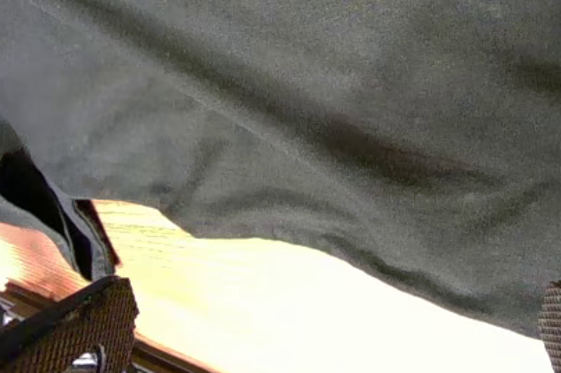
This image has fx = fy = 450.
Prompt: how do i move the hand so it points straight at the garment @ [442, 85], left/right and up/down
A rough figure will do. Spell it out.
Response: Right by four centimetres and up by two centimetres

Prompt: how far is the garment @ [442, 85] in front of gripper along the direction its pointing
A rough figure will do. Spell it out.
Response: Eight centimetres

